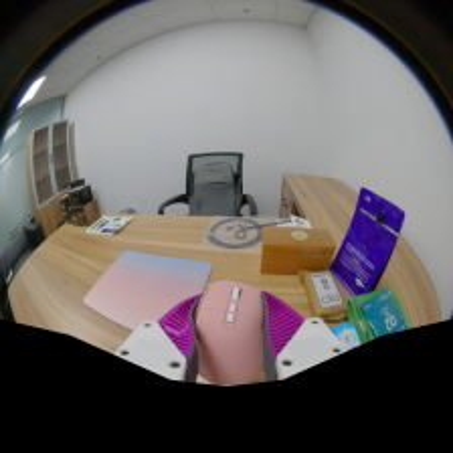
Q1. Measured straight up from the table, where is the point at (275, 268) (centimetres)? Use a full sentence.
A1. The point at (275, 268) is 2 centimeters above the table.

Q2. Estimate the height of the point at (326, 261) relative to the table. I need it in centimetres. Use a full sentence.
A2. Measured up from the table, the point at (326, 261) is at 4 centimeters.

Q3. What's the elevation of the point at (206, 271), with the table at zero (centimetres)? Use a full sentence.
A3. Measured up from the table, the point at (206, 271) is at 0 centimeters.

